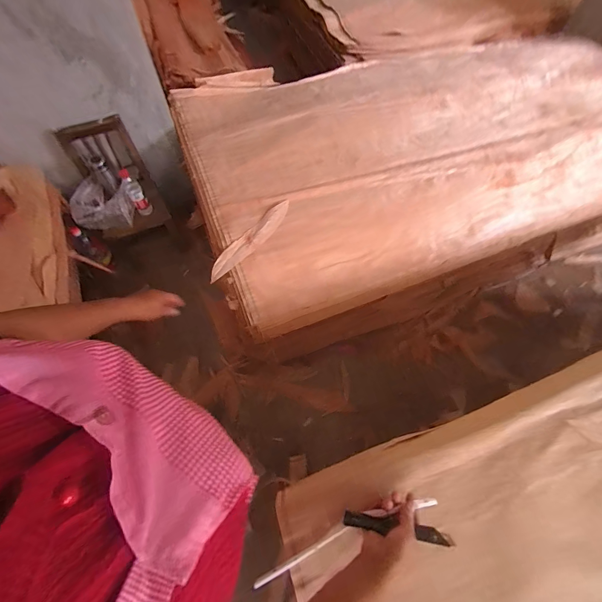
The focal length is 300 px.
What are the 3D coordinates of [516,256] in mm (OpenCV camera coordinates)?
(1050, -217, 1449)

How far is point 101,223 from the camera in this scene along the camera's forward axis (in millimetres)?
1383

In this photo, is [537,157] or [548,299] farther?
[548,299]

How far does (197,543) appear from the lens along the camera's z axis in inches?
8.69

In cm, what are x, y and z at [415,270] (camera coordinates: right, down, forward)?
(45.7, -12.3, 118.5)

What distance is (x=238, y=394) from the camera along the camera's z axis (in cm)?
138.2

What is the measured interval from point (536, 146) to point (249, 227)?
1408 millimetres

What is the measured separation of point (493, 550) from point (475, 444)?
0.149 metres

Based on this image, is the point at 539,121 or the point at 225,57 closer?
the point at 539,121

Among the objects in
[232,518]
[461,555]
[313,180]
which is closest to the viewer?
[232,518]

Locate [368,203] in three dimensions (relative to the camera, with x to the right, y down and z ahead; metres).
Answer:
(0.282, -0.406, 1.243)

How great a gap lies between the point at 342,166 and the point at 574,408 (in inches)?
44.65

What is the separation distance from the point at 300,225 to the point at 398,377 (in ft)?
2.812

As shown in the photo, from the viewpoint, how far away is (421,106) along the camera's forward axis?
1.524 metres

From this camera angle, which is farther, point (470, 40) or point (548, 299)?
point (470, 40)

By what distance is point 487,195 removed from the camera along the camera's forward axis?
1292 mm

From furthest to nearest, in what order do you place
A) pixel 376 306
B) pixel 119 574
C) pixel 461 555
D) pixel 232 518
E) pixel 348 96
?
1. pixel 348 96
2. pixel 376 306
3. pixel 461 555
4. pixel 232 518
5. pixel 119 574

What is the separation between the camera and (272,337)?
1.102 metres

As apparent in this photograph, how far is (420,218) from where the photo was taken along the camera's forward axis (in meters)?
1.233

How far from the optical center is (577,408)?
1.874ft

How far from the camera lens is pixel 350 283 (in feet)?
3.769

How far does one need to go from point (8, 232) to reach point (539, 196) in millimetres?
2261

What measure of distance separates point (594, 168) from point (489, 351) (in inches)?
38.35
